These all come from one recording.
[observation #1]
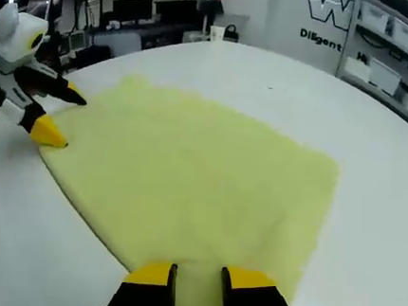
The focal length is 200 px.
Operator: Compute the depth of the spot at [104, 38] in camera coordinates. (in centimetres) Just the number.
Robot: 194.0
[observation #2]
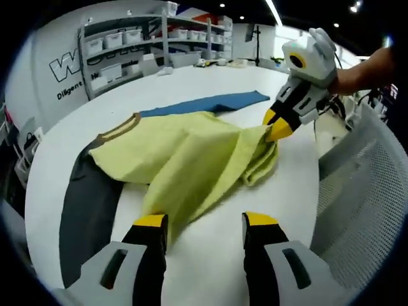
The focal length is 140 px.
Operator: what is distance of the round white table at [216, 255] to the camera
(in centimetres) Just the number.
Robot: 11.1
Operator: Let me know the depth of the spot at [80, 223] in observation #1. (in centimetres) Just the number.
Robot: 12.7
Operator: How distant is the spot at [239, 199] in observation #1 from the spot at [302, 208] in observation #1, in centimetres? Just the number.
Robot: 5.6
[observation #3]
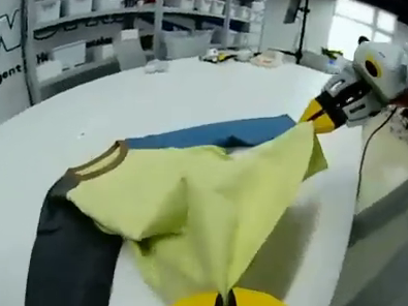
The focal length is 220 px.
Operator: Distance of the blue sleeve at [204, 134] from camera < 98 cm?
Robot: yes
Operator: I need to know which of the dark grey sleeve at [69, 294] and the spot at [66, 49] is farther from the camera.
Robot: spot at [66, 49]
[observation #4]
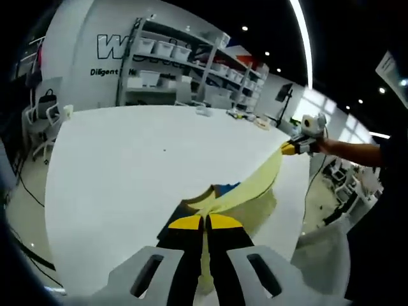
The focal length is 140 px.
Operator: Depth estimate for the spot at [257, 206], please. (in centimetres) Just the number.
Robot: 40.4
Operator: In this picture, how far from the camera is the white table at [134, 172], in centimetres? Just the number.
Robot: 37.0
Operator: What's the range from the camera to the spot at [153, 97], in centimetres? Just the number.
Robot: 240.7
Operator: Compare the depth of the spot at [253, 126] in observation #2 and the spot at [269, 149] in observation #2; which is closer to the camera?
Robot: spot at [269, 149] in observation #2
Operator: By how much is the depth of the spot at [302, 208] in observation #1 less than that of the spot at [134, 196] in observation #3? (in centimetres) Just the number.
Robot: 15.1
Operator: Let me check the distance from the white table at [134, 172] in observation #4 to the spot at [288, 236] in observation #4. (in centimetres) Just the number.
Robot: 52.8
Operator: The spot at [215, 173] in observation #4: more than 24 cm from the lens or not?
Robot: yes
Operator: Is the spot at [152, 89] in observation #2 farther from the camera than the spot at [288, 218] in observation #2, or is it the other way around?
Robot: spot at [152, 89] in observation #2
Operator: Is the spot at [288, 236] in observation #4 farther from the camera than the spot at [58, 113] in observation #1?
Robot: yes
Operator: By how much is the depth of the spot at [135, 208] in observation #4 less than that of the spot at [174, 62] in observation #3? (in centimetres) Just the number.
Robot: 106.6
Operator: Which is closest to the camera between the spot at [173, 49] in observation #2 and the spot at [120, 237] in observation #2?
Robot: spot at [120, 237] in observation #2
